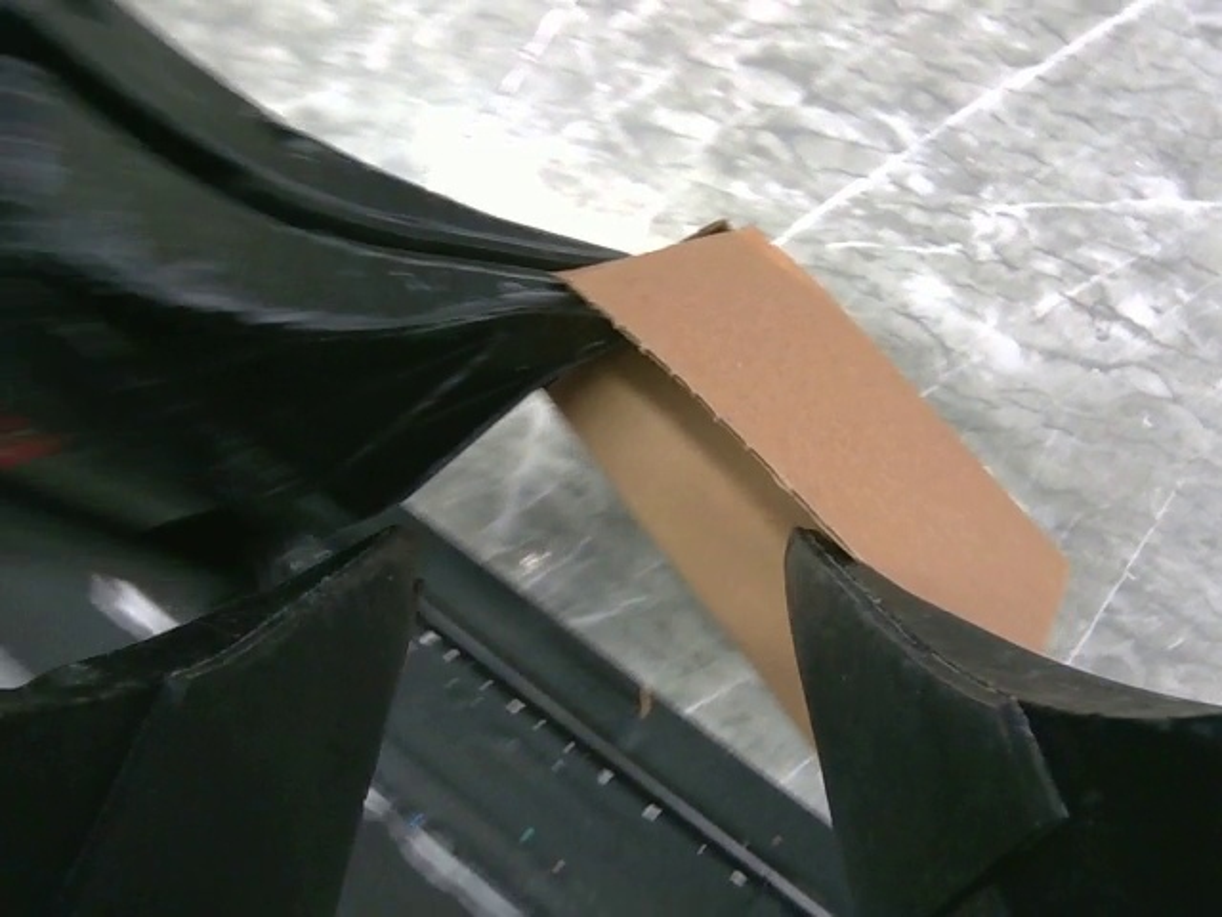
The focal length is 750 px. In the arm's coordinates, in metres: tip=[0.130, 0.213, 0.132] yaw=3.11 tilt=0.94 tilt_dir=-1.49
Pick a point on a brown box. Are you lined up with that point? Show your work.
Brown box: pixel (757, 419)
Where the gripper would land if lowered vertically: (667, 525)
Gap right in the image ≈ 0.031 m
Gap up in the image ≈ 0.024 m
Image right, in the arm's axes = (cos(yaw), sin(yaw)) = (cos(3.11), sin(3.11)) = (-1.000, 0.032)
Image up, in the arm's axes = (-sin(yaw), cos(yaw)) = (-0.032, -1.000)
Move = gap right * image right + gap up * image up = 0.031 * (-1.000, 0.032) + 0.024 * (-0.032, -1.000) = (-0.032, -0.023) m
New position = tip + move = (0.130, 0.213) + (-0.032, -0.023) = (0.098, 0.190) m
Length of the move = sqrt((-0.032)^2 + (-0.023)^2) = 0.039 m
Lined up (within 0.02 m)? 0.039 >= 0.02, so no
